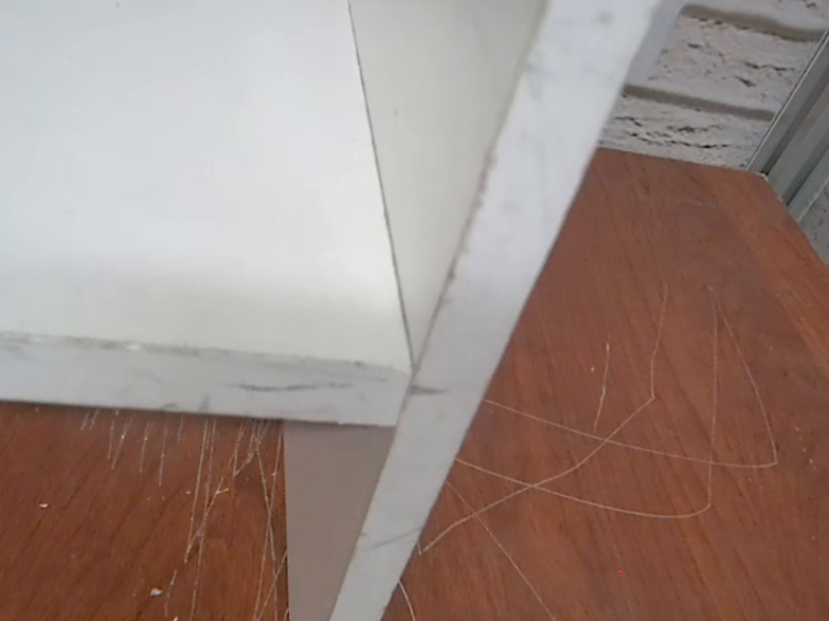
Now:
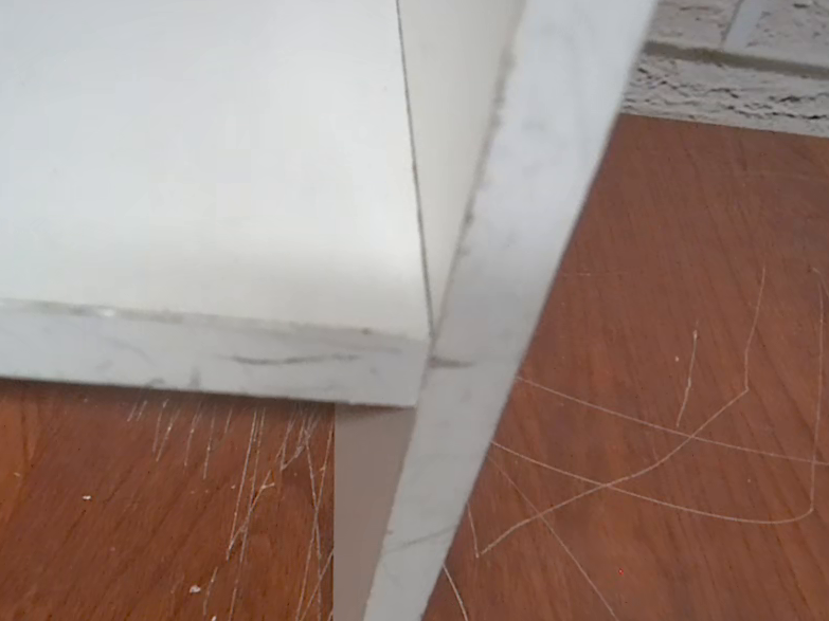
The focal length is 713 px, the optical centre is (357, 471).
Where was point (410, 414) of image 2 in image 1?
[389, 432]
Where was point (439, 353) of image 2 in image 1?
[419, 382]
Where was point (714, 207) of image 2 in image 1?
[622, 229]
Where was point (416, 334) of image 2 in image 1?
[399, 366]
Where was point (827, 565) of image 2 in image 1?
[723, 554]
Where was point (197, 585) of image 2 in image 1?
[157, 588]
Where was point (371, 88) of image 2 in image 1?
[341, 138]
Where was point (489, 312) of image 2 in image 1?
[463, 349]
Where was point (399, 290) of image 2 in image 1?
[382, 325]
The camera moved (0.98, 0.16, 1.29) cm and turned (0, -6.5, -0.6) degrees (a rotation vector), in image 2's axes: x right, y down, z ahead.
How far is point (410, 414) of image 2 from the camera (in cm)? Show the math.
In image 1: (389, 432)
Lens distortion: small
Corrected for the turn = (389, 432) rotated by (0, 6.5, 0.6) degrees = (471, 432)
Shift in x = 471 - 410 = 61 px
Pixels from centre = 471 - 357 = 114 px
Depth = (focal length * move right - pixels from centre * move ahead) / shift = (713 * 0.98 - 114 * 1.29) / 61 = (698.74 - 147.06) / 61 = 551.68 / 61 = 9.0 cm
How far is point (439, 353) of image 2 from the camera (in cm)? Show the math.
In image 1: (419, 382)
Lens distortion: small, but non-square pixels can throw off triangulation
Estimated depth ~ 8.1 cm
